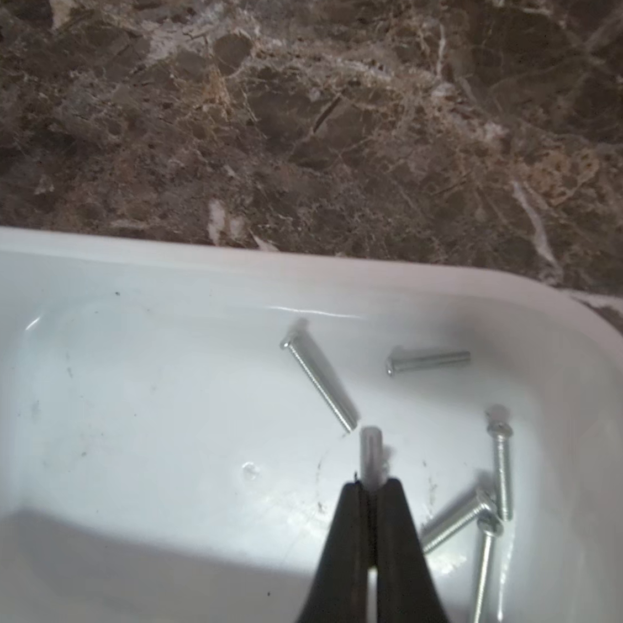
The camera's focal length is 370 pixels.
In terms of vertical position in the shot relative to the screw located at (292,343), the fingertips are further down.
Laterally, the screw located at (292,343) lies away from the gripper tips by 30 millimetres to the left.
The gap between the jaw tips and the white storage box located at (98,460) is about 139 millimetres.
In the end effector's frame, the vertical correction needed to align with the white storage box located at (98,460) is 48 millimetres down.
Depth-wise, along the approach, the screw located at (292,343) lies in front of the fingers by 66 millimetres.
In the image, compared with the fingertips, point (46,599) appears lower.
